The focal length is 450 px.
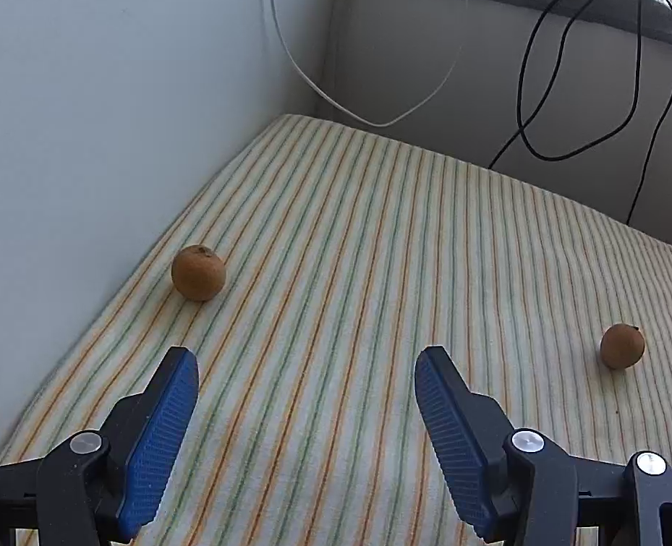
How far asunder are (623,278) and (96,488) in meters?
0.325

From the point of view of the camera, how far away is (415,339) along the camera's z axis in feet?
0.685

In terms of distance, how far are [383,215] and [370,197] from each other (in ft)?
0.057

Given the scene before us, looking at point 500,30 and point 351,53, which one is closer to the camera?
point 500,30

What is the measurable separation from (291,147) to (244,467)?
225 mm

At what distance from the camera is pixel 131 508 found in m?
0.066

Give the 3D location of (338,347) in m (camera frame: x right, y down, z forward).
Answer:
(0.001, 0.034, 0.198)

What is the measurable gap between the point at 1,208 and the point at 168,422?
8.5cm

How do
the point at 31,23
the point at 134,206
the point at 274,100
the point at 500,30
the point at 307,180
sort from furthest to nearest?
1. the point at 500,30
2. the point at 274,100
3. the point at 307,180
4. the point at 134,206
5. the point at 31,23

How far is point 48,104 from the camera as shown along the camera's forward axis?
11.2 centimetres

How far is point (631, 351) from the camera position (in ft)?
0.659

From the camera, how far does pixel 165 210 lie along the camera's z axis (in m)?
0.221

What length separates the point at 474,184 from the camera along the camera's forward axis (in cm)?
31.5

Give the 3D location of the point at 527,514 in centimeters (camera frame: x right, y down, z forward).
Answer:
(3.2, 4.0, 6.0)

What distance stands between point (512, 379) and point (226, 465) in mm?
136

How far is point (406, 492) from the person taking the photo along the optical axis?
6.03 inches

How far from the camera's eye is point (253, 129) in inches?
12.19

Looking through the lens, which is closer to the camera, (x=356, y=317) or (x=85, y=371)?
(x=85, y=371)

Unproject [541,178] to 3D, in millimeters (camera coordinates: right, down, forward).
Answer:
(236, -103, 457)

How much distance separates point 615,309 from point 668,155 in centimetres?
30.1

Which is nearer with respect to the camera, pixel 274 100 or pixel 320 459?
pixel 320 459

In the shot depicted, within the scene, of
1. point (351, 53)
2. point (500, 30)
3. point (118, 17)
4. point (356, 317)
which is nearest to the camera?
point (118, 17)

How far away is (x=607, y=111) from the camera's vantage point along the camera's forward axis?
38.6 cm
